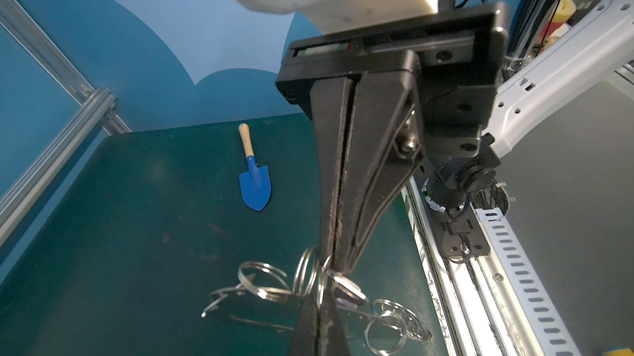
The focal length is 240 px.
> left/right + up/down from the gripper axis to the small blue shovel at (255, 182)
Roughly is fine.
Move 0.11 m to the left and 0.15 m down.
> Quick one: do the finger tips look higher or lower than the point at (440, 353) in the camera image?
The finger tips are higher in the camera image.
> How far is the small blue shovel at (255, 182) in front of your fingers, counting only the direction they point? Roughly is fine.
Around 0.35 m to go.
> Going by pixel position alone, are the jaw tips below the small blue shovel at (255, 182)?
Yes.
